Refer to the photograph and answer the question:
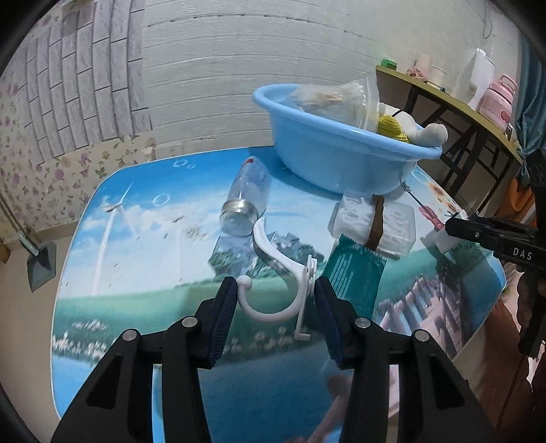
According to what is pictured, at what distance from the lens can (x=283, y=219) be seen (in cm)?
20.3

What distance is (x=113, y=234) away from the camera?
0.170 m

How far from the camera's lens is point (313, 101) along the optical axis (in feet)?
0.537

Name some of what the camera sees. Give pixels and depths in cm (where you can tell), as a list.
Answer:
- white plastic hook (301, 279): 13.2 cm
- glass bottle (247, 197)

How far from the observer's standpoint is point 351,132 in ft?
0.466

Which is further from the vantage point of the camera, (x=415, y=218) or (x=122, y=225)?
(x=415, y=218)

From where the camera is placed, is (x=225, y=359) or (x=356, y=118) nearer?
(x=225, y=359)

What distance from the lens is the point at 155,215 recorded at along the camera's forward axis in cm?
19.2

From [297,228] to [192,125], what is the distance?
668 millimetres

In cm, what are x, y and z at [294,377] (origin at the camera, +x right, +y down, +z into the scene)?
(1.3, 9.5, 10.7)

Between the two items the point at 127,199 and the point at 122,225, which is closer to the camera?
the point at 122,225

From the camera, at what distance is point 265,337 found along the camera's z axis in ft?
0.412

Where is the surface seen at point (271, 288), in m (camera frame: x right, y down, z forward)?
(-0.003, 0.045, 0.152)

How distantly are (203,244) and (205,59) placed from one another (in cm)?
65.6

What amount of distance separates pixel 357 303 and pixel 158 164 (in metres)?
0.300

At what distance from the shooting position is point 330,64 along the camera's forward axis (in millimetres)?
588

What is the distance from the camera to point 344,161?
18.4 cm

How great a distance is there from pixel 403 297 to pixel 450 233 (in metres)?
0.089
